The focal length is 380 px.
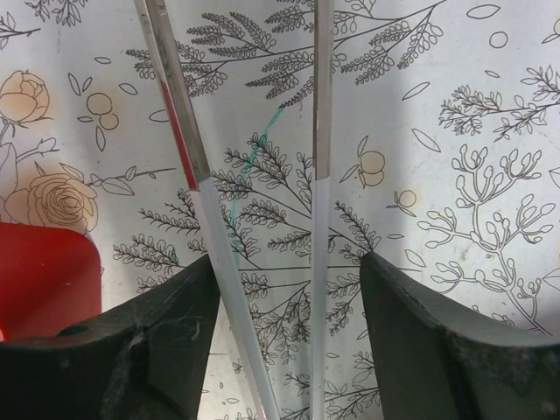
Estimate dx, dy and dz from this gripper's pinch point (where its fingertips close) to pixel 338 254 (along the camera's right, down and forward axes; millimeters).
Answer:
(19, -2, 3)

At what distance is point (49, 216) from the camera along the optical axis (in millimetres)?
146

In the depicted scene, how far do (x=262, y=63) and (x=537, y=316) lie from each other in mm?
157

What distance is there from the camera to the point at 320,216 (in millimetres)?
147

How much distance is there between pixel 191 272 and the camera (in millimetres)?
118

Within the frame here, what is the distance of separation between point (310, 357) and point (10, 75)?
0.157 m

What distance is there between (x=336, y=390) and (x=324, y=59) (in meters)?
0.140

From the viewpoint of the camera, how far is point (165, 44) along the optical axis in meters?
0.131

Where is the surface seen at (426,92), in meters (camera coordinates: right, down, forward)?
(0.053, -0.043, 0.135)

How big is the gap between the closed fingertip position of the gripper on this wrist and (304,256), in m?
0.006

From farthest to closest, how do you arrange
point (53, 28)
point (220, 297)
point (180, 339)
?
1. point (220, 297)
2. point (53, 28)
3. point (180, 339)

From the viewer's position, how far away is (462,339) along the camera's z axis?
64mm

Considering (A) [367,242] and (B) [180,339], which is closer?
(B) [180,339]

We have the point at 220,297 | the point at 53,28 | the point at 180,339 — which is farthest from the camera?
the point at 220,297

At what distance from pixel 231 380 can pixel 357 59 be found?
0.142 m

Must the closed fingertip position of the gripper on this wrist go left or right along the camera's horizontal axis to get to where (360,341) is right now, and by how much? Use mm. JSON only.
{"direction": "right", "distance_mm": 31}

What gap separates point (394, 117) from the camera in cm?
13.8

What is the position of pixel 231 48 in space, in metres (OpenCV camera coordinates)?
(-0.017, -0.056, 0.131)

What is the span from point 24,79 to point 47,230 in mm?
54

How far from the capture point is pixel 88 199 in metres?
0.145

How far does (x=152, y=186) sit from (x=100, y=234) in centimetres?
2.9

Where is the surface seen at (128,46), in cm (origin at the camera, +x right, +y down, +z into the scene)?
(-5.2, -5.6, 13.1)

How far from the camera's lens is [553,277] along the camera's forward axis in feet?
0.510

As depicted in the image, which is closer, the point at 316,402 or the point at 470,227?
the point at 470,227

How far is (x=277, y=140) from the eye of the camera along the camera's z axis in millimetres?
140

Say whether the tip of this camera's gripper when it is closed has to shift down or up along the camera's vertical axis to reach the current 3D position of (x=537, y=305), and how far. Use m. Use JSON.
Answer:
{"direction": "down", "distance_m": 0.022}
